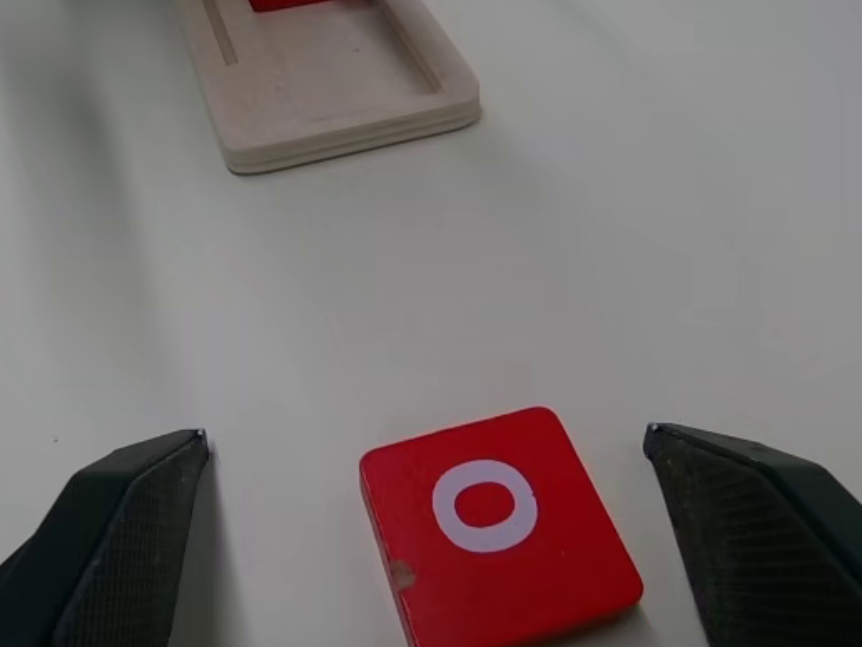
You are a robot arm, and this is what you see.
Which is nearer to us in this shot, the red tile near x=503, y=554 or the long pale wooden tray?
the red tile
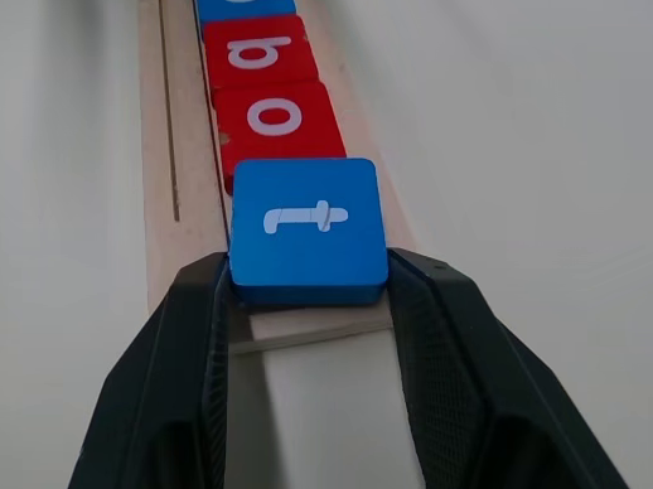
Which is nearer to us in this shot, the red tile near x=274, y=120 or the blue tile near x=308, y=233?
the blue tile
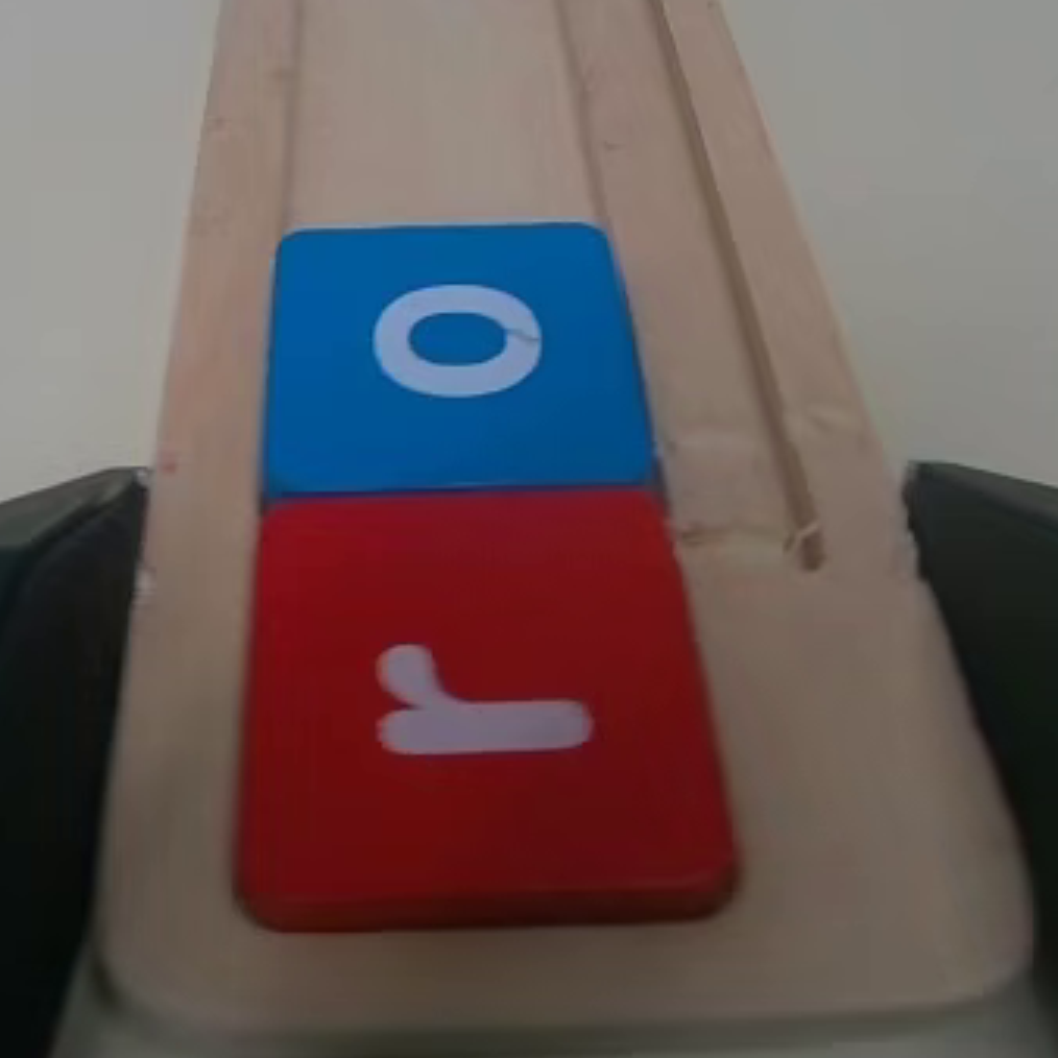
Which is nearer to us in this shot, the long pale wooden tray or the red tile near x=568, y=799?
the red tile
